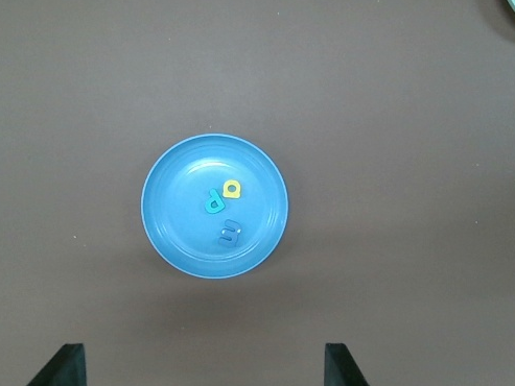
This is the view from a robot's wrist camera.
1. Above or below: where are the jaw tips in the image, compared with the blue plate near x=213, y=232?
Below.
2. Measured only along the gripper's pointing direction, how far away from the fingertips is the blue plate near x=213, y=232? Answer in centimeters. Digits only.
40.4
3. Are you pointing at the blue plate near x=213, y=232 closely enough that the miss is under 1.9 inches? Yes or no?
Yes.
